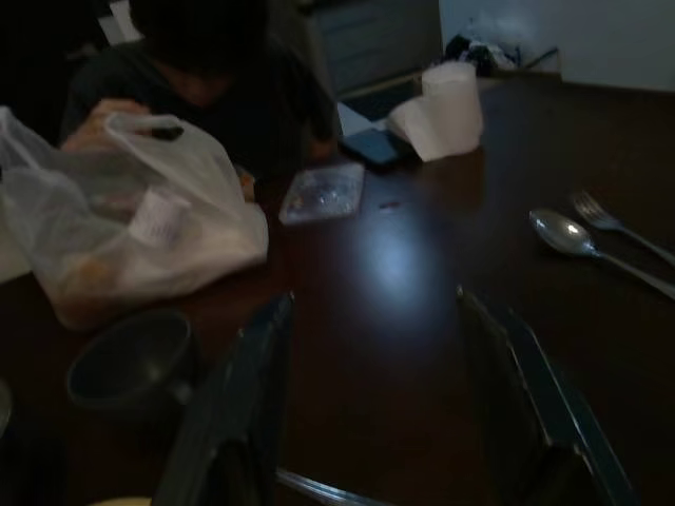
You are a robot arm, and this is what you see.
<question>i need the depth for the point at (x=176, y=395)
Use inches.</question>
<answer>11.5 in</answer>
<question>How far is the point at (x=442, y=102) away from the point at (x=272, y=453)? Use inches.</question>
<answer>24.2 in</answer>
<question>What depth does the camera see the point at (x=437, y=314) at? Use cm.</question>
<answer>35.6 cm</answer>
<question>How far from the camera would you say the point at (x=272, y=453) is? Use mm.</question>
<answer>78 mm</answer>
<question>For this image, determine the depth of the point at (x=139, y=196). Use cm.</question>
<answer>52.4 cm</answer>
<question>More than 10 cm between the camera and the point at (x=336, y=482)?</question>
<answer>yes</answer>
